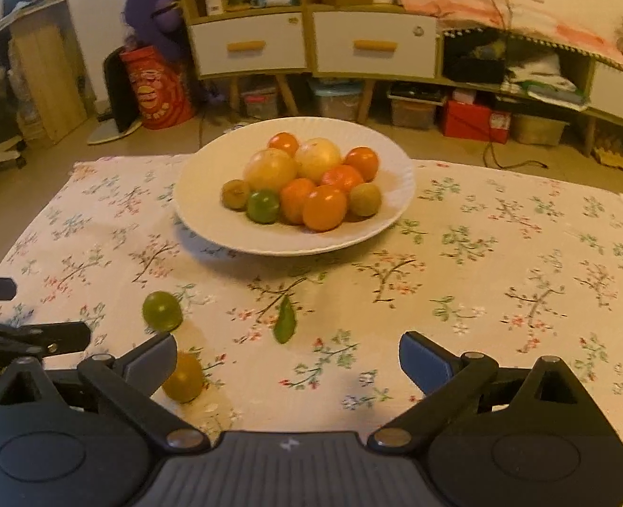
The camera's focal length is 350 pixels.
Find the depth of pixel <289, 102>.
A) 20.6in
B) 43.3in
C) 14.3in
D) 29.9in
B
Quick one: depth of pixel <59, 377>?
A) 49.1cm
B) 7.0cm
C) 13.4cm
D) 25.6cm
B
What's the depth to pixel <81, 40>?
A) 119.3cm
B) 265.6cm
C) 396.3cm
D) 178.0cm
A
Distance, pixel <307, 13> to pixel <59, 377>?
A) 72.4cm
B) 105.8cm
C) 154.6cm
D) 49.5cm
B
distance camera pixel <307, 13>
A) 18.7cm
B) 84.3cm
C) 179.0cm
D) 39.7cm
B
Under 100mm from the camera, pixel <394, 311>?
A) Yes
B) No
B
